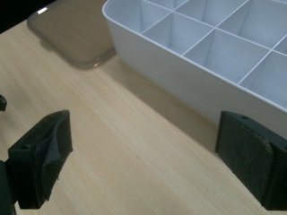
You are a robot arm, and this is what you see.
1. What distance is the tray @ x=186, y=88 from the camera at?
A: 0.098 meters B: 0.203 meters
B
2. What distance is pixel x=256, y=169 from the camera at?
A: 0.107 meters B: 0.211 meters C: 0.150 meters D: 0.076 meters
D
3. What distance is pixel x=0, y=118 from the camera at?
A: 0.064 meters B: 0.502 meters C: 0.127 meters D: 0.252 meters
D
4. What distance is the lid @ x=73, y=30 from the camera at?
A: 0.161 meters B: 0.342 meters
B
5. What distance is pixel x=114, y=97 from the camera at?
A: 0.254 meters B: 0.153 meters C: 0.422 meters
A
